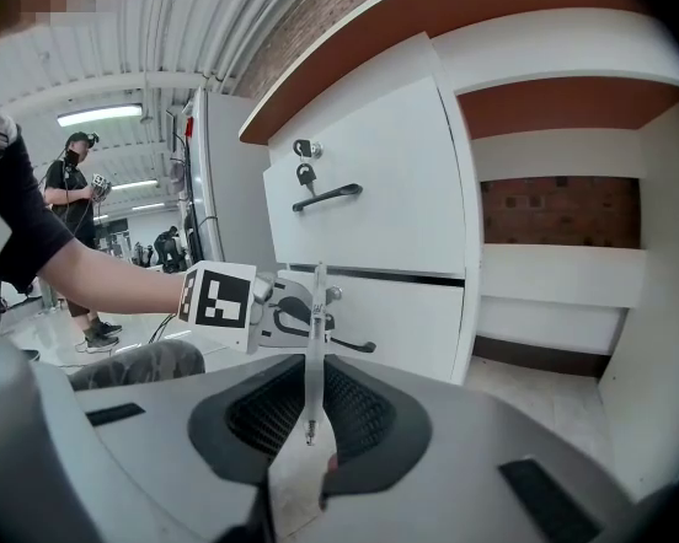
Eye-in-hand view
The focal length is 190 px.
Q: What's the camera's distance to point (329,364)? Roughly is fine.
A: From where the picture was taken, point (329,364) is about 10 centimeters away.
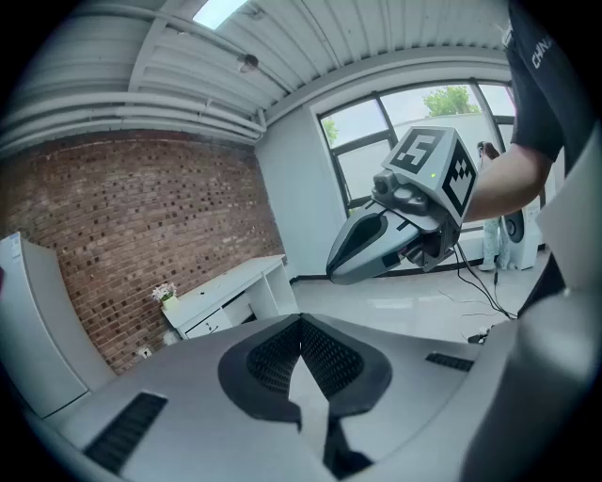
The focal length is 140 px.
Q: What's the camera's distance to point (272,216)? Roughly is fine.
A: From where the picture was taken, point (272,216) is about 248 centimeters away.
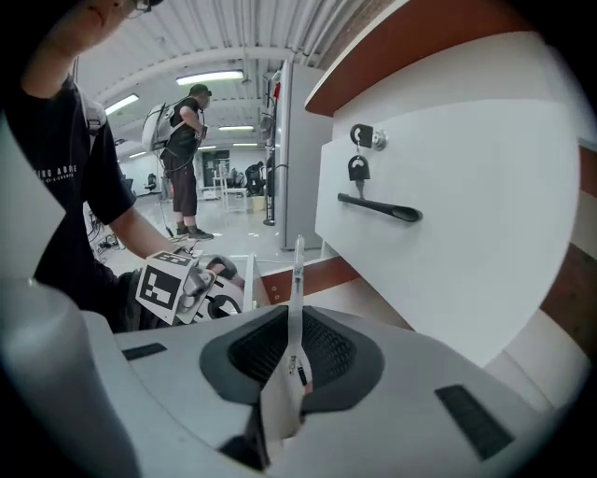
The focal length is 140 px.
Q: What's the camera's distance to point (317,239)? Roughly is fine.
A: From where the picture was taken, point (317,239) is about 128 centimeters away.
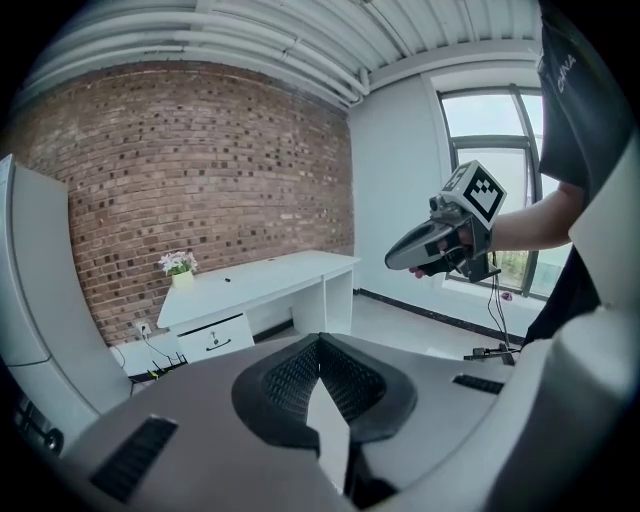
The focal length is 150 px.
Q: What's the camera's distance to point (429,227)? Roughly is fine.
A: From where the picture was taken, point (429,227) is about 20 centimeters away.
